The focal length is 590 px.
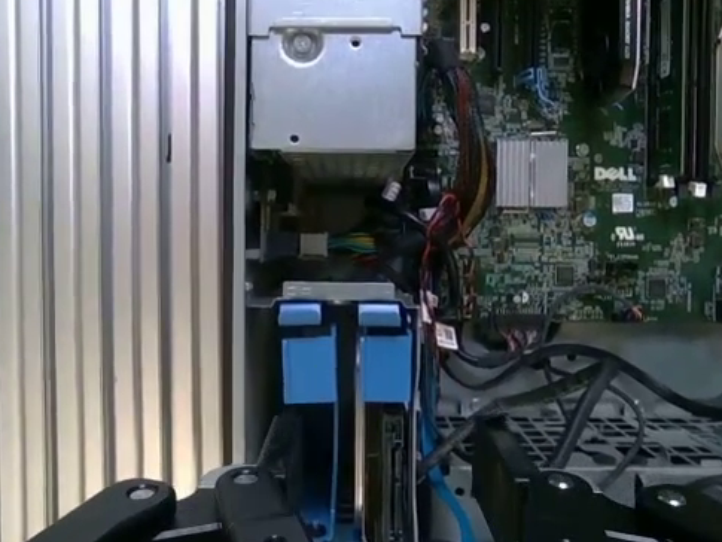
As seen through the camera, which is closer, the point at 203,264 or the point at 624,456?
the point at 624,456

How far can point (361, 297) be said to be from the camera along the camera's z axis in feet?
0.764

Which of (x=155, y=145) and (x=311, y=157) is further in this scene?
(x=155, y=145)

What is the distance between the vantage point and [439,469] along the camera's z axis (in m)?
0.299

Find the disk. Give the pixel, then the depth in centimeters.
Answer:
(383,489), 24.4 centimeters

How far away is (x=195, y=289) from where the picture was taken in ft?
1.257

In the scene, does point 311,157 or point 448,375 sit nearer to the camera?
point 311,157

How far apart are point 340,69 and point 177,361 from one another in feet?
0.788

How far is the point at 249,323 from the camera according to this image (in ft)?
0.761

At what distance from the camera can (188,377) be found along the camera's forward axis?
385 mm

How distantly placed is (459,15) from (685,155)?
0.524 feet

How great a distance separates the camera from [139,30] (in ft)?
1.234

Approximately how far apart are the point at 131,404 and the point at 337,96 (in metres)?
0.265

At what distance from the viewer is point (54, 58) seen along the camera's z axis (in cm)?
37.3

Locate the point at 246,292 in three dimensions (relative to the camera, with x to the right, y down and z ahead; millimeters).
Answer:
(-46, 9, 235)

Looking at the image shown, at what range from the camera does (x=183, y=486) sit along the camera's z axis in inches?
15.24

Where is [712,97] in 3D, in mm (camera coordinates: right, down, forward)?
(218, -108, 368)

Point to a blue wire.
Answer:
(465,535)

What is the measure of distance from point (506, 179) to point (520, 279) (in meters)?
0.063
